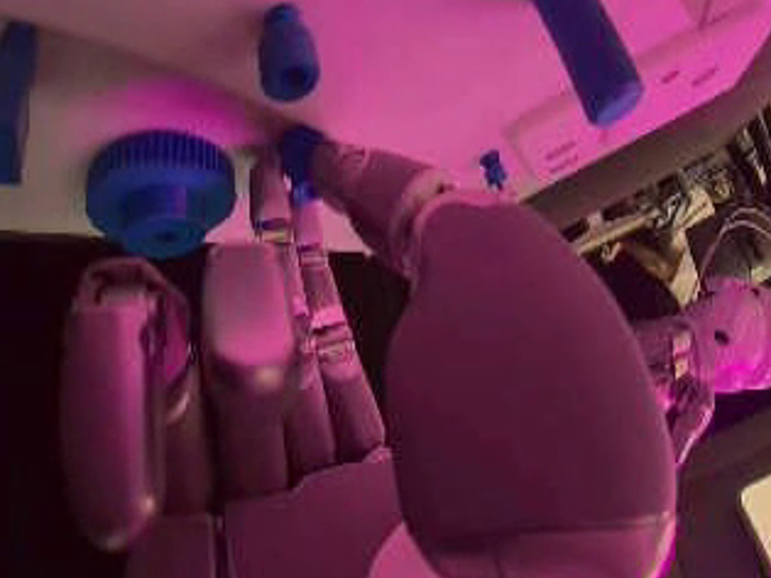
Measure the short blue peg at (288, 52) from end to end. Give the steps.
Physical span ≈ 1.8 cm
Edge pixels: (288, 6), (288, 101)
Apparent span = 101 - 6 = 95 px
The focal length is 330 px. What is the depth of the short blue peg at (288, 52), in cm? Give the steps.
Distance from the camera = focal length * physical span / apparent span = 330 * 1.8 / 95 = 6.3 cm
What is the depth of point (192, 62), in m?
0.065
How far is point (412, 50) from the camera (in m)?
0.091
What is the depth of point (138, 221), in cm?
9.7
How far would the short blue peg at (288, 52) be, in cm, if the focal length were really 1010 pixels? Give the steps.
Distance from the camera = focal length * physical span / apparent span = 1010 * 1.8 / 95 = 19.1 cm
